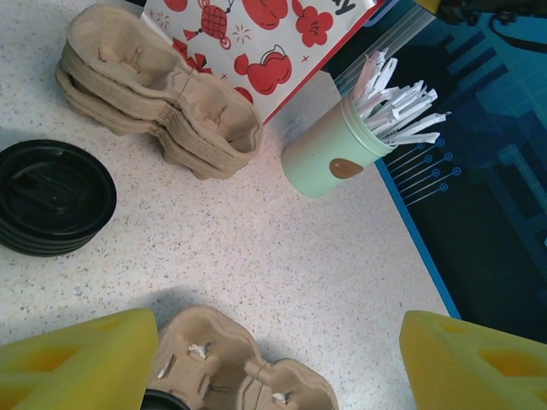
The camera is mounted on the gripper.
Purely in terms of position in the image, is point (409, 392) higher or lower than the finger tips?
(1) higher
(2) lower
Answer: 2
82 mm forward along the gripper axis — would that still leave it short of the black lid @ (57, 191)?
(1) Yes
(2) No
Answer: 1
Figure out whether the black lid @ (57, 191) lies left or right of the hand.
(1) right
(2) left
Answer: 2
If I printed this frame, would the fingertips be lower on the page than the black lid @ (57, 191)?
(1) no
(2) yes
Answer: 2
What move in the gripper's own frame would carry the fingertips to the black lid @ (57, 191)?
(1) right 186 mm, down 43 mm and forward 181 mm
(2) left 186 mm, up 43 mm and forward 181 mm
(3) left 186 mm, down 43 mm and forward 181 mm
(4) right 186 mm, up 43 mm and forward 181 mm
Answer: 3
